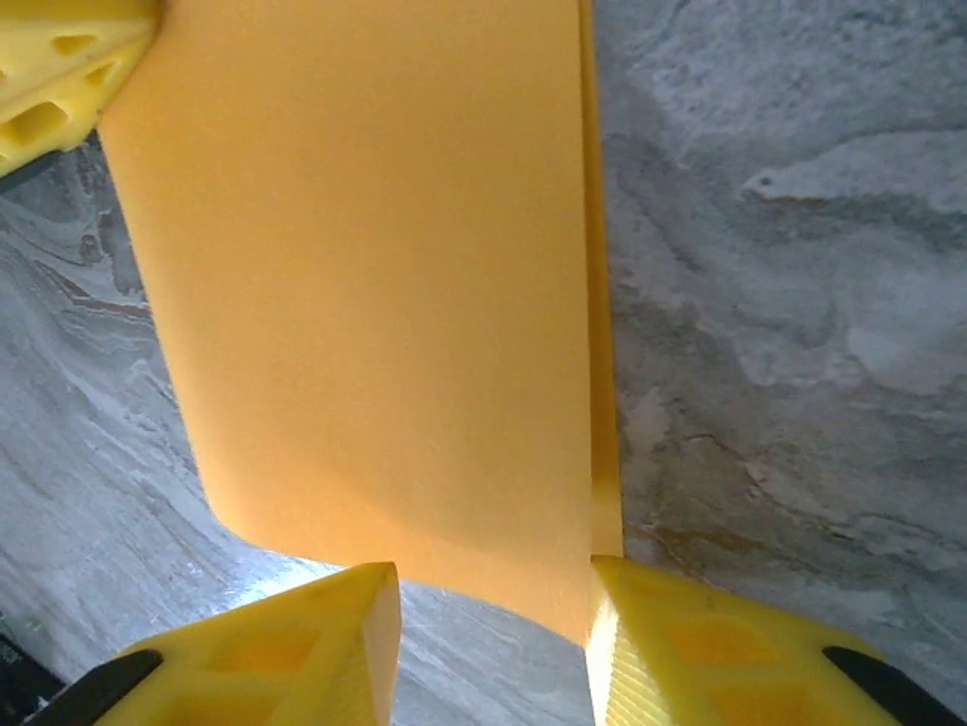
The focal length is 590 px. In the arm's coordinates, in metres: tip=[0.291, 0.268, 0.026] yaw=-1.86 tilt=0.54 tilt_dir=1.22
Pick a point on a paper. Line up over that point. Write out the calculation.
Paper: pixel (378, 273)
Where the gripper would land: (518, 553)
Error right in the image ≈ -0.024 m
Error up in the image ≈ 0.047 m
Image right, in the arm's axes = (cos(yaw), sin(yaw)) = (cos(-1.86), sin(-1.86)) = (-0.285, -0.958)
Image up, in the arm's axes = (-sin(yaw), cos(yaw)) = (0.958, -0.285)
Move = error right × image right + error up × image up = -0.024 × (-0.285, -0.958) + 0.047 × (0.958, -0.285) = (0.052, 0.010) m
Target = tip + move = (0.291, 0.268) + (0.052, 0.010) = (0.343, 0.278) m
Distance to move = √(0.052² + 0.010²) = 0.053 m
Already lined up (within 0.02 m)? 0.053 ≥ 0.02, so no
